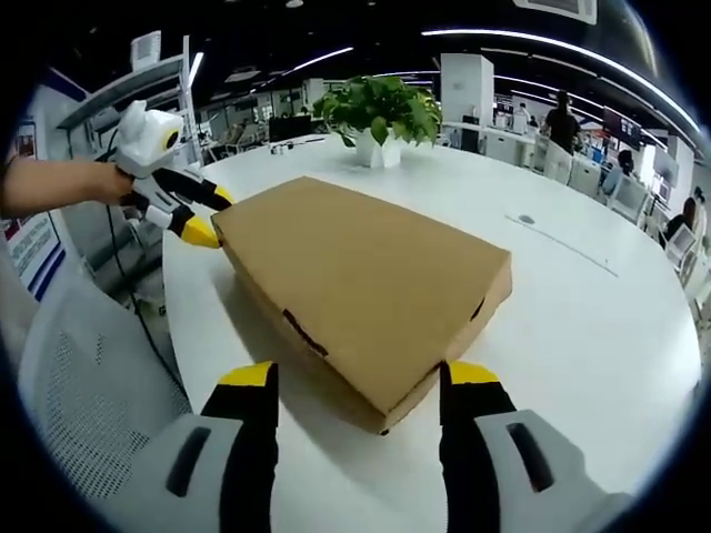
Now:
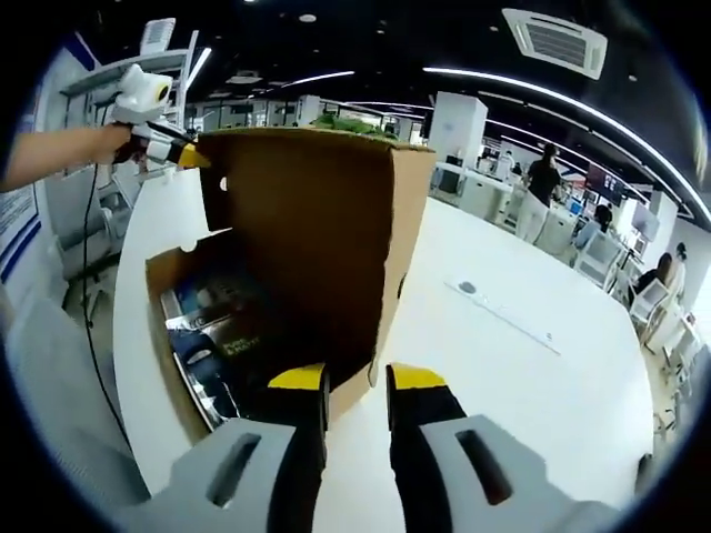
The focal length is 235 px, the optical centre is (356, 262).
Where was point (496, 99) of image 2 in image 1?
[500, 54]
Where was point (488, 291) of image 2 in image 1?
[544, 223]
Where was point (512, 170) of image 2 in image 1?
[529, 123]
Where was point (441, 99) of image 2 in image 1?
[445, 61]
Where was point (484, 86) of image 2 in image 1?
[486, 42]
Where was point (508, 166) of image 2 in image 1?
[524, 119]
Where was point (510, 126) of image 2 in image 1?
[519, 79]
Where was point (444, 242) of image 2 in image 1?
[491, 185]
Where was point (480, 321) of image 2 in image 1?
[546, 246]
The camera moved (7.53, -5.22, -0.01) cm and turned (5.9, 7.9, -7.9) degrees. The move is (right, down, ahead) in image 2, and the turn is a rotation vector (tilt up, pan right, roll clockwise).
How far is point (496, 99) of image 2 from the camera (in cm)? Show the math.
In image 1: (500, 54)
Lens distortion: too large to triangulate
Depth by eye ≈ 364.0 cm
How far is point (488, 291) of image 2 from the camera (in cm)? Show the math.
In image 1: (544, 223)
Lens distortion: too large to triangulate
Depth by eye ≈ 44.0 cm
